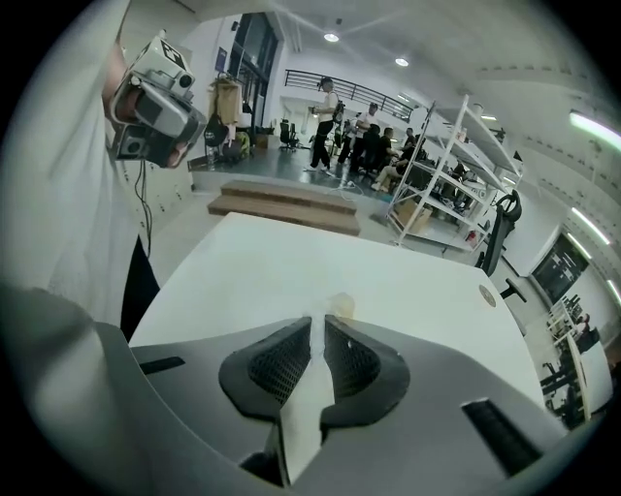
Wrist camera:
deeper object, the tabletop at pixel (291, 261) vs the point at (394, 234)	point at (394, 234)
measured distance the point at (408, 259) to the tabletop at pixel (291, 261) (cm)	18.8
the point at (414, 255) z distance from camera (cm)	23.5
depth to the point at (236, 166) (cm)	214.1
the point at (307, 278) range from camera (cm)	15.4
